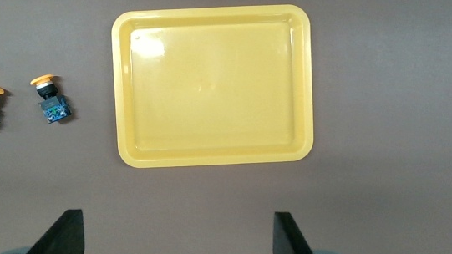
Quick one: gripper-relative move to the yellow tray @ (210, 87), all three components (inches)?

1.0 inches right, 1.4 inches up, 16.4 inches forward.

